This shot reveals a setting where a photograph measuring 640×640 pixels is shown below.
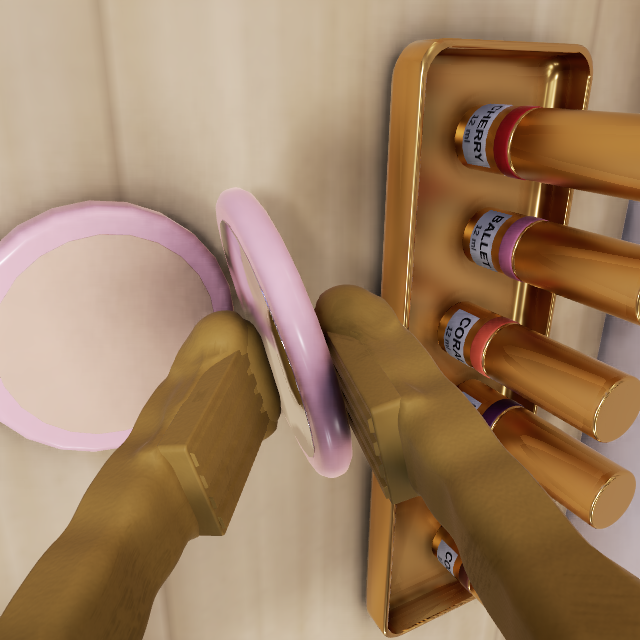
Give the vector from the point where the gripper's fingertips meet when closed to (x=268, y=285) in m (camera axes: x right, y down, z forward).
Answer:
(-0.004, -0.014, -0.024)

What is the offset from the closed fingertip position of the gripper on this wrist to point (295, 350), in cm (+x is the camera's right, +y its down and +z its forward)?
(0.1, -0.2, -2.5)

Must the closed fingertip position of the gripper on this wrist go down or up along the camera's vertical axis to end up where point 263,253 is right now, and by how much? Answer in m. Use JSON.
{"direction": "up", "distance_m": 0.020}

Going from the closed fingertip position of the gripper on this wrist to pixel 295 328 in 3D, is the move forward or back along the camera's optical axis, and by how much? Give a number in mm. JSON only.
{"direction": "back", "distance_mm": 26}

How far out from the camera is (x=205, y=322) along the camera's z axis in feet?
0.40

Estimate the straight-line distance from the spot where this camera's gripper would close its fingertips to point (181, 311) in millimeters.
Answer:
50

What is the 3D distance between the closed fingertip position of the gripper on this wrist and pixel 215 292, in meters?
0.05

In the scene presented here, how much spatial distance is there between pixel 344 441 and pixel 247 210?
0.164 ft

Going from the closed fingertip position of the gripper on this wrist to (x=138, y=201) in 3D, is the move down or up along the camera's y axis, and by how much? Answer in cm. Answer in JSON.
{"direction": "up", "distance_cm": 4.0}

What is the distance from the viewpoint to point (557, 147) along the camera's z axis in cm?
16.9

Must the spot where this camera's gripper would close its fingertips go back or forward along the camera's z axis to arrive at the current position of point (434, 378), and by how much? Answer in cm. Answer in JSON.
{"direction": "back", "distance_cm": 3.4}

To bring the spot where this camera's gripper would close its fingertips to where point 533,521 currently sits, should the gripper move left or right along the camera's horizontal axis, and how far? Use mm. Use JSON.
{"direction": "right", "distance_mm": 31}

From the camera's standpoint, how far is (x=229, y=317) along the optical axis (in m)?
0.12

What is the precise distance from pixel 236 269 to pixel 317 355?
4.5 centimetres

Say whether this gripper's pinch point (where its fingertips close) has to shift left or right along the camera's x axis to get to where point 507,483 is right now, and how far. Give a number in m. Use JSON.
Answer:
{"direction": "right", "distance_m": 0.030}

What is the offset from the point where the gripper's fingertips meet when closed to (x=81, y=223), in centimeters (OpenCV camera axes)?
(-5.4, -3.2, 1.5)

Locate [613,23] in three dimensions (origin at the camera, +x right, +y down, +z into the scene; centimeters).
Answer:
(11.1, -11.2, 22.8)

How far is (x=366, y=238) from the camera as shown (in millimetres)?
207

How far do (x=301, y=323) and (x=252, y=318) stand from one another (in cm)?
4.5

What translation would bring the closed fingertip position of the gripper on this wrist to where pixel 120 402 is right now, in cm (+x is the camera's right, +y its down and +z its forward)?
(-5.1, 1.6, 3.5)
